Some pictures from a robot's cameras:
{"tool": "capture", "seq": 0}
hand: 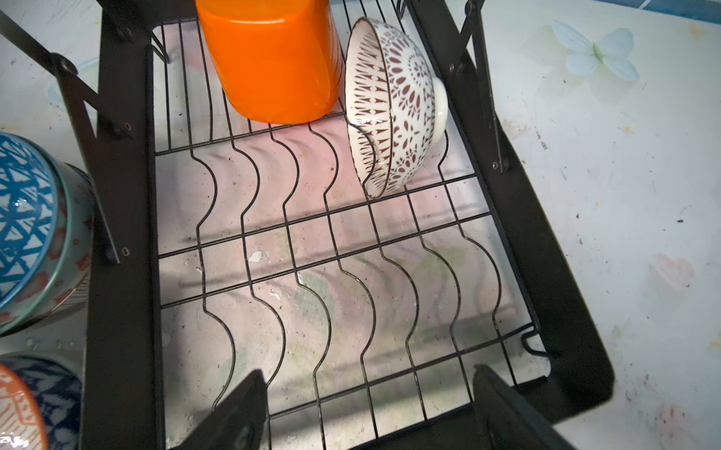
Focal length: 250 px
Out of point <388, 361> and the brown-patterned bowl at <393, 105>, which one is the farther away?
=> Point <388, 361>
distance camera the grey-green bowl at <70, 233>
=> Approximately 5.8 inches
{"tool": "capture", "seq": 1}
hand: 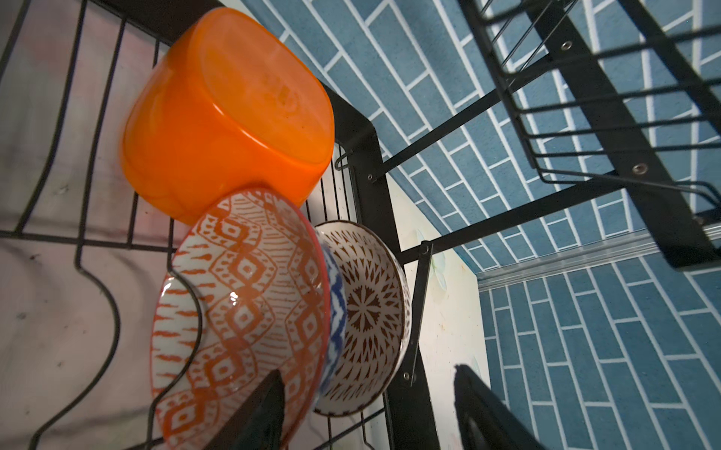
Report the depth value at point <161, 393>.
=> Approximately 5.1 inches
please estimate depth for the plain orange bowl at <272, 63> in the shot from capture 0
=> Approximately 7.5 inches
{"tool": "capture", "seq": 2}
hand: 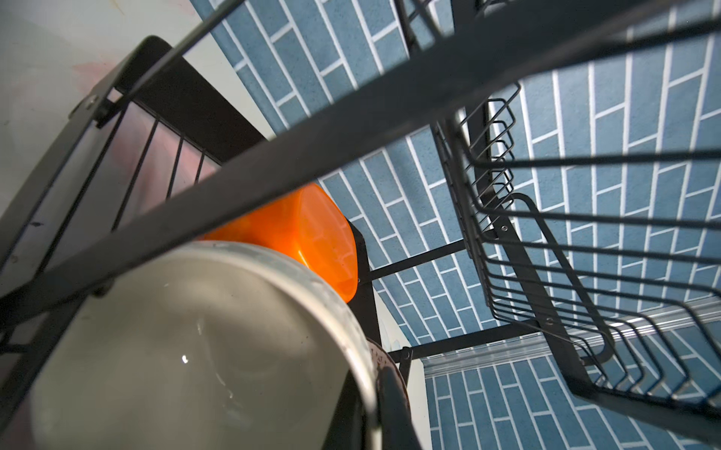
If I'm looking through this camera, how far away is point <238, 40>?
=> Approximately 13.7 inches
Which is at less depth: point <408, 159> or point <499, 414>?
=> Point <408, 159>
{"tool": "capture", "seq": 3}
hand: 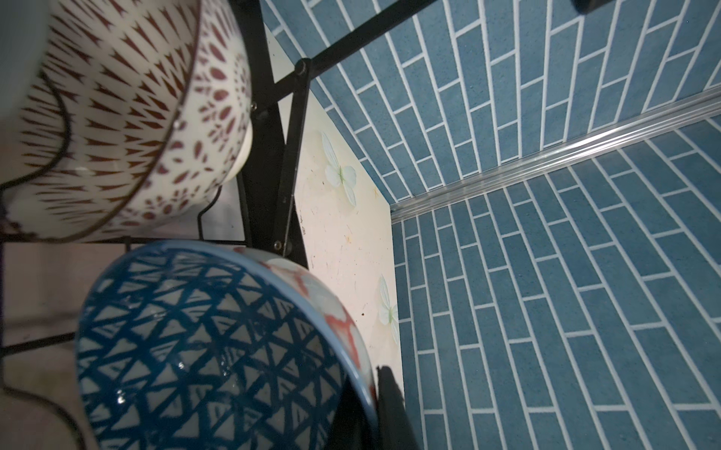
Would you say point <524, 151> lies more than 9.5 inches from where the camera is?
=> Yep
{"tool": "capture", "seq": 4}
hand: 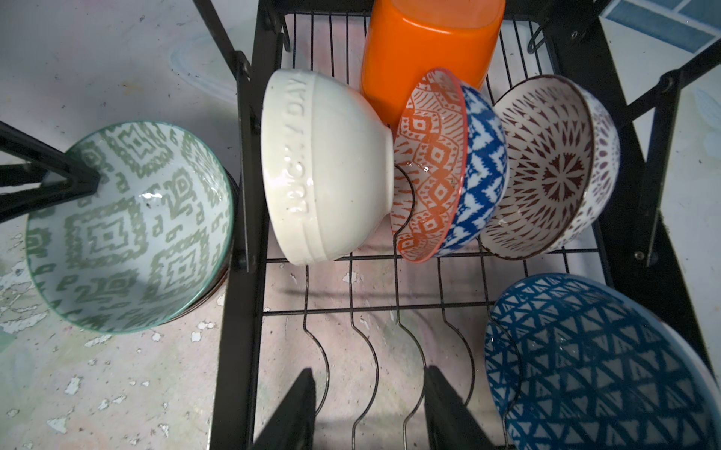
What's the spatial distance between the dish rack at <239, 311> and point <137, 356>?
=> Approximately 4.7 inches
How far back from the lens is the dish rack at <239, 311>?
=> Approximately 6.2 inches
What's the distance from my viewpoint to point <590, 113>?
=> Approximately 5.0 inches
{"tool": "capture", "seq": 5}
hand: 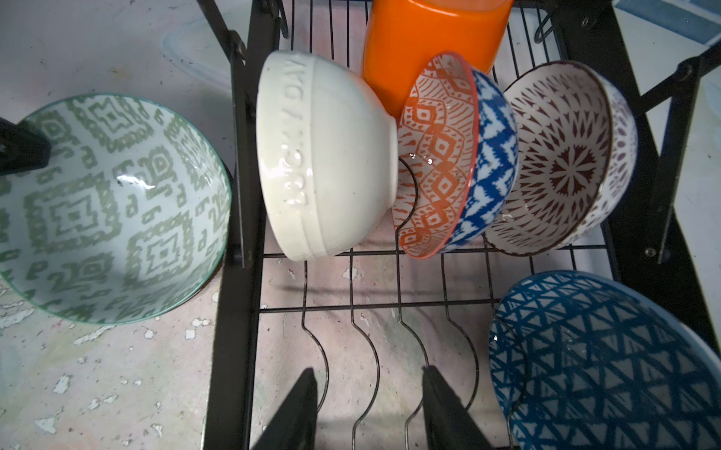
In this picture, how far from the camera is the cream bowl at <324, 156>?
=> Approximately 4.3 inches
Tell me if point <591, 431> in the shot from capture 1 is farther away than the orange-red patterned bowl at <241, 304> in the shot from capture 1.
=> Yep
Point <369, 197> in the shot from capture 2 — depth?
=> Approximately 18.0 inches
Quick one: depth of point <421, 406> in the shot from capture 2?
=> Approximately 21.9 inches
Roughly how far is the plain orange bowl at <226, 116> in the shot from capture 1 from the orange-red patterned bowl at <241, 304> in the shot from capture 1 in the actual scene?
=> Approximately 3.9 inches
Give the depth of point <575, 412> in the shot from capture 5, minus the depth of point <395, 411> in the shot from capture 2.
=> 3.9 inches
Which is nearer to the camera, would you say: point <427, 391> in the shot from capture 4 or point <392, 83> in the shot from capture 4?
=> Point <427, 391> in the shot from capture 4
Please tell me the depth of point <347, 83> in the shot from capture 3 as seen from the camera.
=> Approximately 16.3 inches
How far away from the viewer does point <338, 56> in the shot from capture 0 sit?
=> Approximately 9.0 inches
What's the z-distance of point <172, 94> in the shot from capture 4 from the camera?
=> Approximately 10.1 inches
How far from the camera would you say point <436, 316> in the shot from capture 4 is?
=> Approximately 8.5 inches
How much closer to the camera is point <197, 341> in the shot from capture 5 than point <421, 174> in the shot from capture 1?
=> 11.0 inches
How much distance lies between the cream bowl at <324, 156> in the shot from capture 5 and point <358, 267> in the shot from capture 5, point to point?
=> Approximately 4.7 inches
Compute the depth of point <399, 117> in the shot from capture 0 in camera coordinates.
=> Approximately 5.7 inches
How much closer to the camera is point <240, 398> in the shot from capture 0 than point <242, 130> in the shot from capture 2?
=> 4.9 inches
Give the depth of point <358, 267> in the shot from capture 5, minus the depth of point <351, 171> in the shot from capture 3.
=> -9.2 inches
